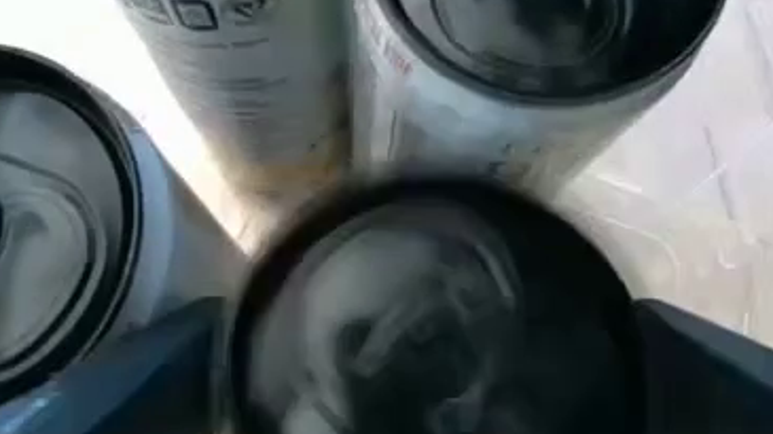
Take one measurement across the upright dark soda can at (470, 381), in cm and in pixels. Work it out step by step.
Physical span ≈ 6.0 cm
Edge pixels: (223, 381), (644, 381)
Apparent span = 644 - 223 = 421 px
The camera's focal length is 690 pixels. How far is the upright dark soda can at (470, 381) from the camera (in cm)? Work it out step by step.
Distance = focal length × physical span / apparent span = 690 × 6.0 / 421 = 9.8 cm
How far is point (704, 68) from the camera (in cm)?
26.6
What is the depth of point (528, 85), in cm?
11.0
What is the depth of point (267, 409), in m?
0.097
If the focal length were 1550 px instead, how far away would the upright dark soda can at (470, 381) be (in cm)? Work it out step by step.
Distance = focal length × physical span / apparent span = 1550 × 6.0 / 421 = 22.1 cm
